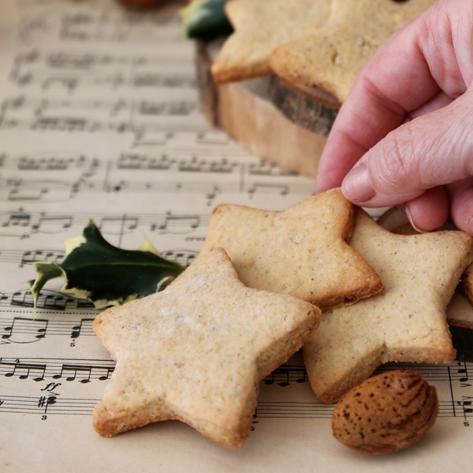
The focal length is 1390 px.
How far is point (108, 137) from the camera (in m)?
0.558
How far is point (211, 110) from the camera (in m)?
0.561
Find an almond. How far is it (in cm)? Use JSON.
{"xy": [385, 412], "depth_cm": 41.1}
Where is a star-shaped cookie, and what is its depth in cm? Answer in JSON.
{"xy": [198, 352], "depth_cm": 42.2}
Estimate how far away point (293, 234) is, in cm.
45.8
